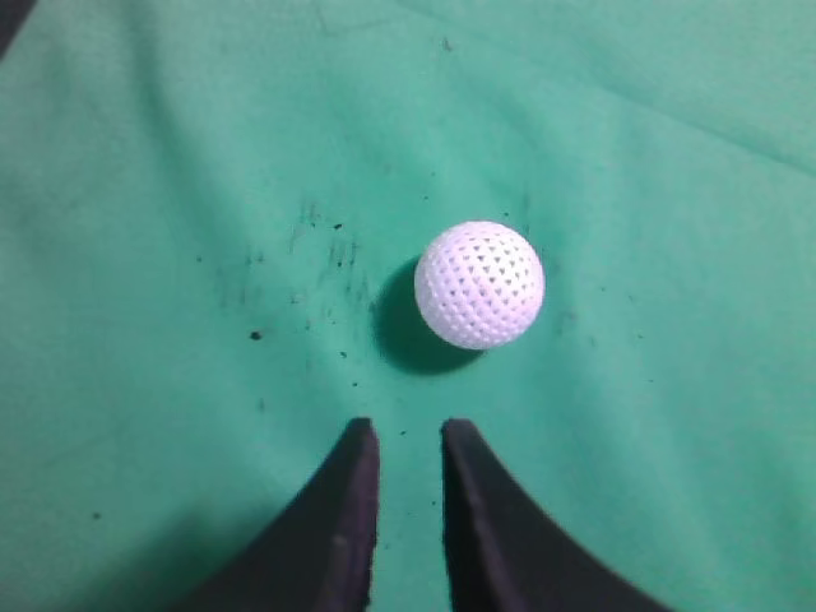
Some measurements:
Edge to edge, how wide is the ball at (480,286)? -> around 40 mm
